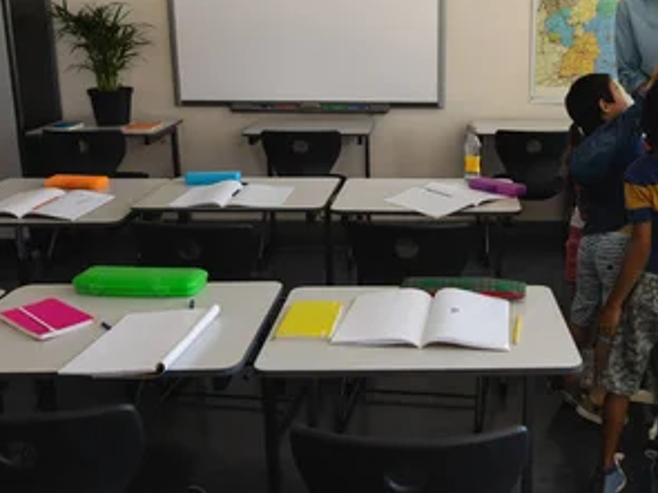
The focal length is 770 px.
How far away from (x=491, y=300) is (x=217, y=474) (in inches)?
46.4

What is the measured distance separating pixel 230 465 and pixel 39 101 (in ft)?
10.4

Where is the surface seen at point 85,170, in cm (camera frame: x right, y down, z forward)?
(-136, -45, 468)

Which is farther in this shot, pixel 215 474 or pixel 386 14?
pixel 386 14

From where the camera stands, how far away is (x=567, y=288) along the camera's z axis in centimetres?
402

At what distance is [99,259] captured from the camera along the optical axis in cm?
493

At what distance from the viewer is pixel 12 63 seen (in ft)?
15.7

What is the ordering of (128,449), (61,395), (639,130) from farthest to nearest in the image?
1. (61,395)
2. (639,130)
3. (128,449)

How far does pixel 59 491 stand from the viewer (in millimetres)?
1670

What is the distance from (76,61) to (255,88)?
1.13 metres

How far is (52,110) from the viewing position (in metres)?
5.19

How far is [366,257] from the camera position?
9.09 feet

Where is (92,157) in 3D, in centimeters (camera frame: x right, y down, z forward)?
(-131, -52, 461)

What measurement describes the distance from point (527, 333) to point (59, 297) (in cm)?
131

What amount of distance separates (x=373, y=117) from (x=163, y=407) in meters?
2.55

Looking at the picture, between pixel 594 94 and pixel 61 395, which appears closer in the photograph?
pixel 594 94

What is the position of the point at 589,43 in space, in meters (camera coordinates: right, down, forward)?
(1.69, -1.32, 4.72)

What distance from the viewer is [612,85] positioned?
2254 millimetres

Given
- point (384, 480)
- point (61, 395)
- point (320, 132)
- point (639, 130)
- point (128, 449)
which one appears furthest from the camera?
point (320, 132)

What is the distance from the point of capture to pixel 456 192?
10.4ft

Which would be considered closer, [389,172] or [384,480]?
[384,480]

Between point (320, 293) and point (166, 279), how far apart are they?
43cm

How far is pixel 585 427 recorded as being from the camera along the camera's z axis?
2786mm
